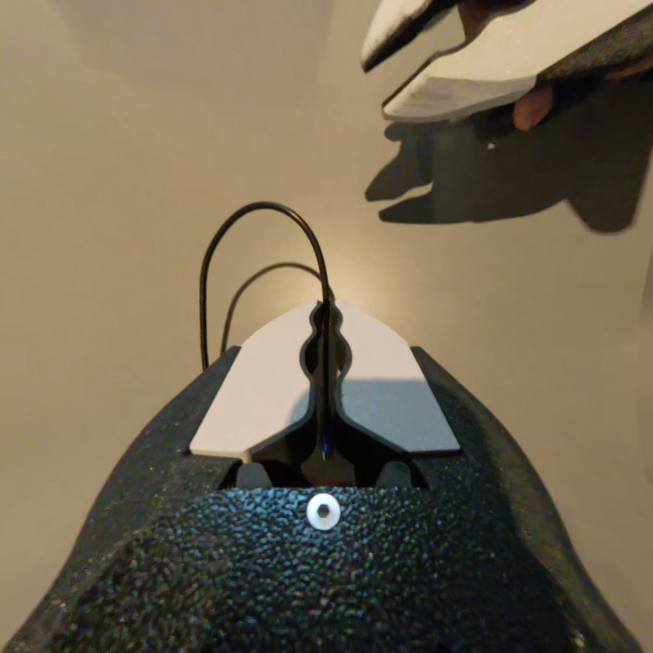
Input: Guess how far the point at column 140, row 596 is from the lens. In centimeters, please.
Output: 4.0 cm
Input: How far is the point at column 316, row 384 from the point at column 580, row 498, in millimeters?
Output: 159 mm
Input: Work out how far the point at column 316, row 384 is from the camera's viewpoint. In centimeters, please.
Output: 17.1 cm
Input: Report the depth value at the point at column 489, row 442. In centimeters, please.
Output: 6.7 cm
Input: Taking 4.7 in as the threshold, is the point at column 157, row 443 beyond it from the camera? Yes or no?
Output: No
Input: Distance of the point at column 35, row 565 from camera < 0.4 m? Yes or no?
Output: Yes
